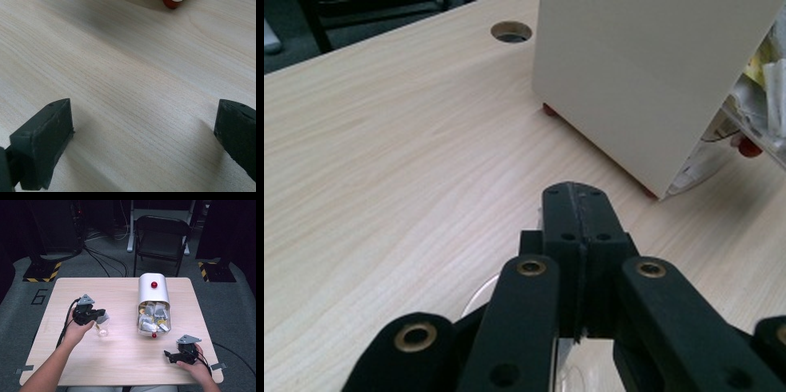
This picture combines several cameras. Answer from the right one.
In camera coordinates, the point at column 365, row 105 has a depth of 0.338 m.
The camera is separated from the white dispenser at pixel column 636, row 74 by 0.229 m.
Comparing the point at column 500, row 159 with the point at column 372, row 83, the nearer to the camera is the point at column 500, row 159.
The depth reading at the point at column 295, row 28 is 1.521 m.
